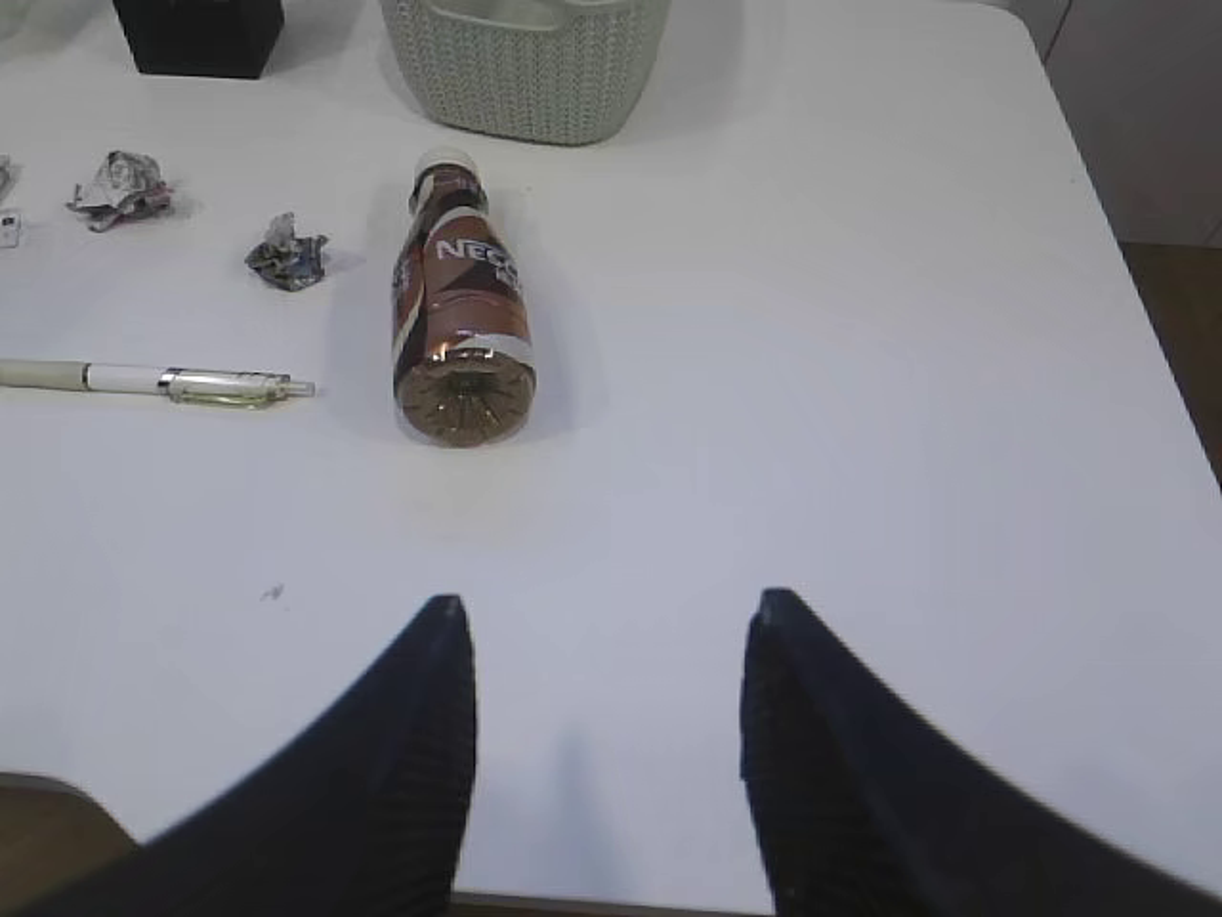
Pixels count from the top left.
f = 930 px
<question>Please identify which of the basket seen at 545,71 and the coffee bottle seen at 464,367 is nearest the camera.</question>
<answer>the coffee bottle</answer>
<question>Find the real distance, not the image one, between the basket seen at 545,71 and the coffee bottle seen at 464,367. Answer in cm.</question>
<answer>20.7 cm</answer>
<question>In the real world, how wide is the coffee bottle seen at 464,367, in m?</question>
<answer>0.053 m</answer>
